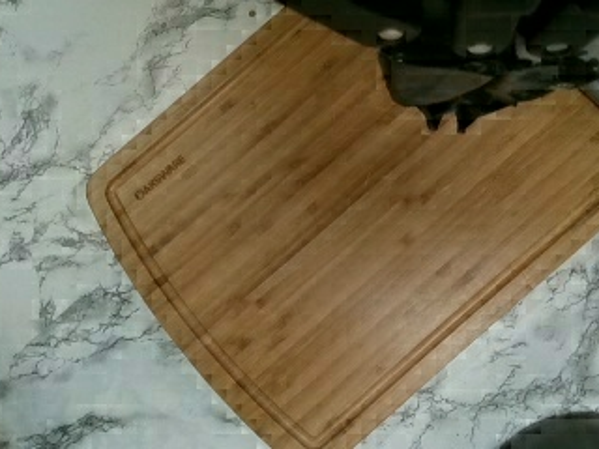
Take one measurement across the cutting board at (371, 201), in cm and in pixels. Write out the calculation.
True size ≈ 29.7 cm
Edge pixels: (237, 49), (484, 330)
Size in the image = √((484 - 237)² + (330 - 49)²) = 374 px
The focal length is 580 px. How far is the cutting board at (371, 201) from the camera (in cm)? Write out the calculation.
Distance from the camera = focal length × true size / size in the image = 580 × 29.7 / 374 = 46.1 cm
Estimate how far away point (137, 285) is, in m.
0.46
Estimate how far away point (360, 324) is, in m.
0.43
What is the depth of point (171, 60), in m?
0.49
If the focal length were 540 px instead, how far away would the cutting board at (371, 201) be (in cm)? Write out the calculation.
Distance from the camera = focal length × true size / size in the image = 540 × 29.7 / 374 = 42.9 cm
